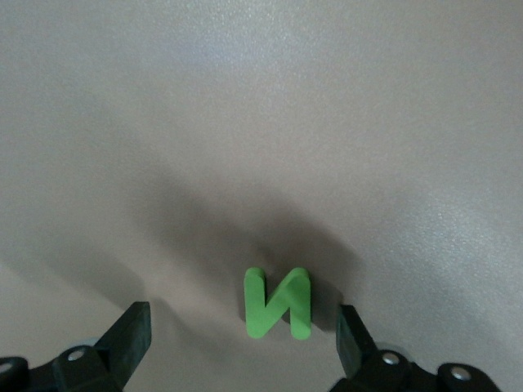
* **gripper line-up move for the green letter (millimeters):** right 10, then up 12
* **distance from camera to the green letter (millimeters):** 145
